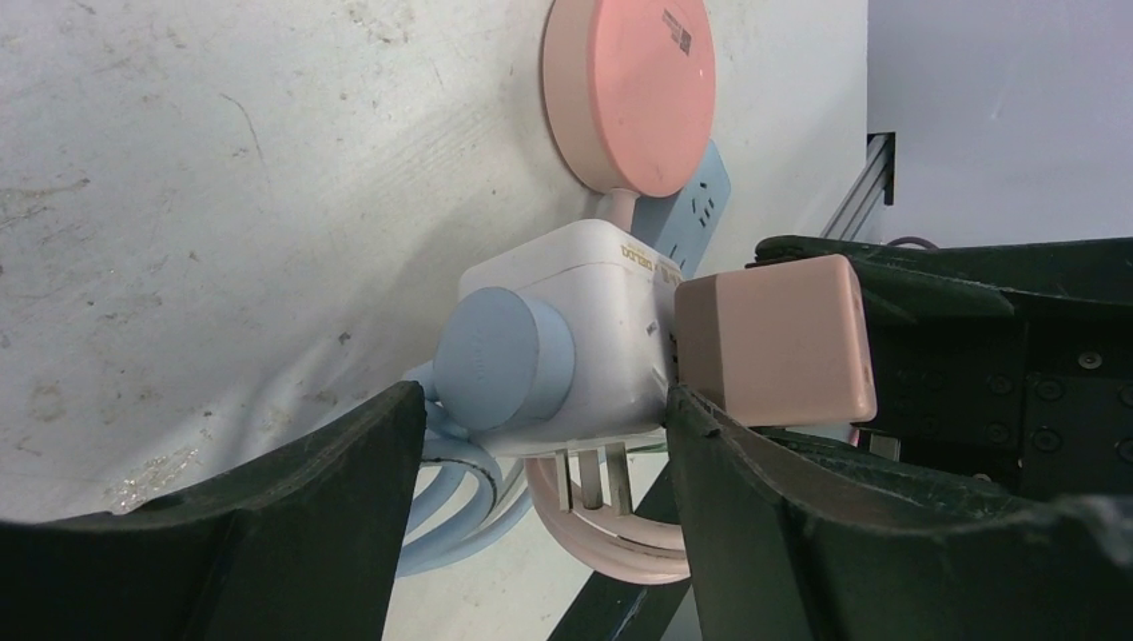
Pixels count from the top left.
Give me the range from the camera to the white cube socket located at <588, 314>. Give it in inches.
5.8 in

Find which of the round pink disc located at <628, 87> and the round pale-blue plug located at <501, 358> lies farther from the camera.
the round pink disc

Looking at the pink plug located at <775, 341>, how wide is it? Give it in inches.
1.8 in

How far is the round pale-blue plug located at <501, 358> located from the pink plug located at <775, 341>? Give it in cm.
6.7 cm

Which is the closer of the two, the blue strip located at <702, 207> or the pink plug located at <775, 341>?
the pink plug

